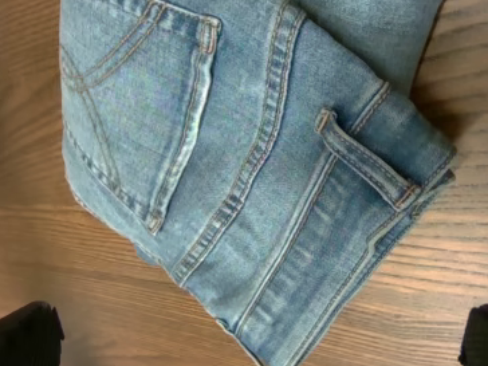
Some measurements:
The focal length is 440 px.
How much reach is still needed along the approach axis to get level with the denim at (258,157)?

0.125 meters.

